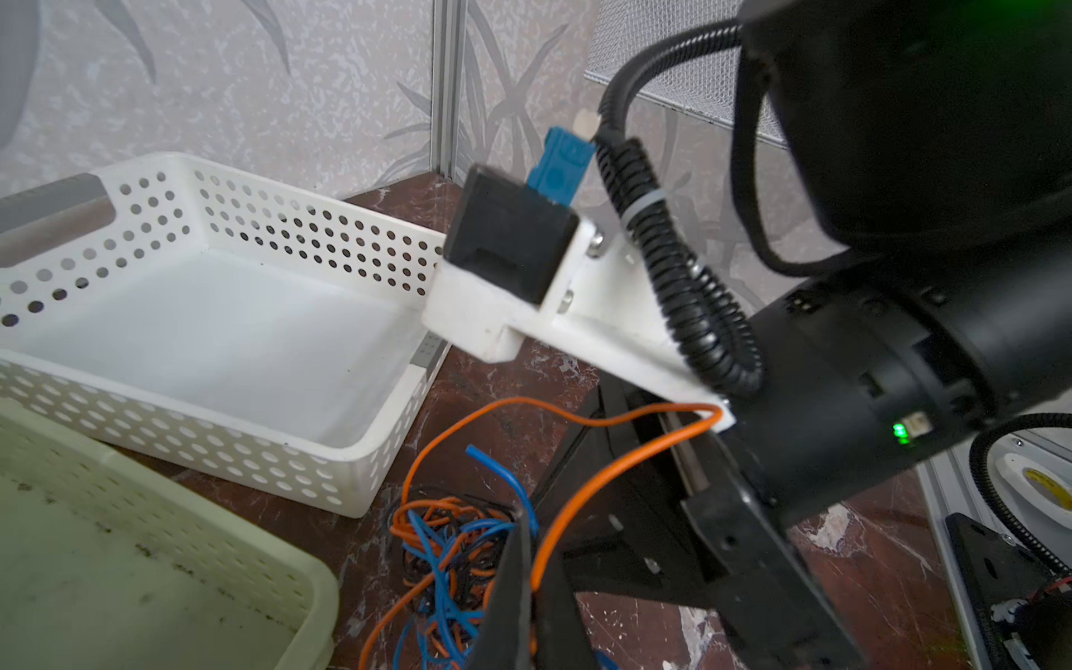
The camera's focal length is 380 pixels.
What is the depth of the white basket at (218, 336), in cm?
29.2
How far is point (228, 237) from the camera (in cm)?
36.7
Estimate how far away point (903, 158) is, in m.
0.073
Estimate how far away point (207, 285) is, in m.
0.335
